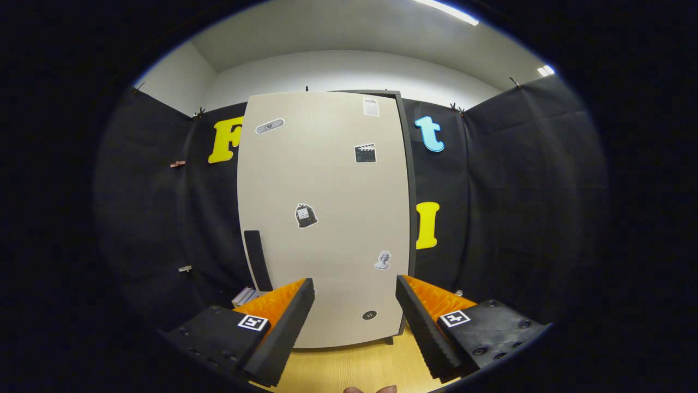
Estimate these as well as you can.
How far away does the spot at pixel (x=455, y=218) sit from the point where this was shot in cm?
104.7
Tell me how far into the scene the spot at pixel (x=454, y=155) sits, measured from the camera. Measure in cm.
103.4
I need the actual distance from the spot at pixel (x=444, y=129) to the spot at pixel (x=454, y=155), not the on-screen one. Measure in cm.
22.9
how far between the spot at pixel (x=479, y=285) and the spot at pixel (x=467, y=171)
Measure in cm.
90.6
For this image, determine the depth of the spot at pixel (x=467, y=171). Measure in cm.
104.9
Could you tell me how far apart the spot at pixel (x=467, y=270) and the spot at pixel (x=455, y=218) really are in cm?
45.3
